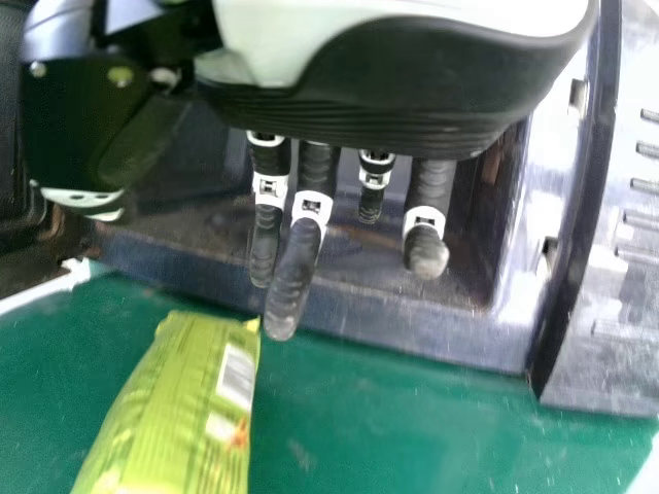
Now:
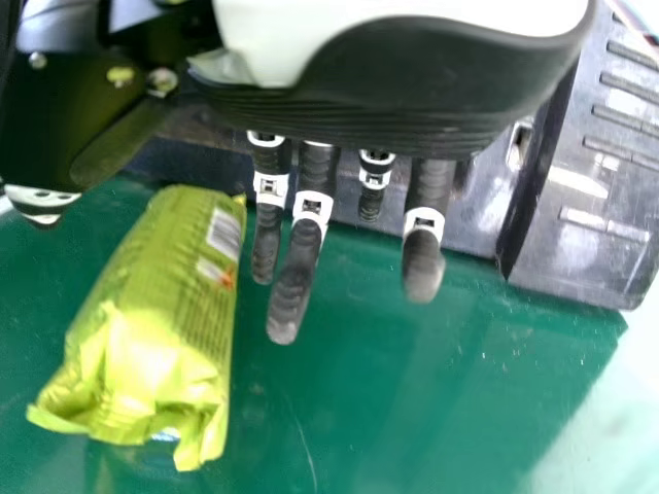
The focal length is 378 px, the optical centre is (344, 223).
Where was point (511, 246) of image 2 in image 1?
[542, 360]
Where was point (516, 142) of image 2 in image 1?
[543, 251]
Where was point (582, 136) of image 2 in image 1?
[614, 244]
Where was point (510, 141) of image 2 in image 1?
[537, 252]
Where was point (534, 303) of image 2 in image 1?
[567, 418]
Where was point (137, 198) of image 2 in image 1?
[148, 307]
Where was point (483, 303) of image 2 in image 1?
[513, 425]
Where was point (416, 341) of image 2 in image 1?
[444, 479]
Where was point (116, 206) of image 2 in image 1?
[125, 317]
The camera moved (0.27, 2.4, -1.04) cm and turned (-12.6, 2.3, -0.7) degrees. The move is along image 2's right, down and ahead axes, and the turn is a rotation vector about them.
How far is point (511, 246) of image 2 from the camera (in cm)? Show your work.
Same point in image 1: (542, 360)
Lens distortion: too large to triangulate
Depth ≈ 22.0 cm
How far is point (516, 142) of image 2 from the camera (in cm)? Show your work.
Same point in image 1: (543, 251)
Lens distortion: too large to triangulate
Depth ≈ 21.2 cm
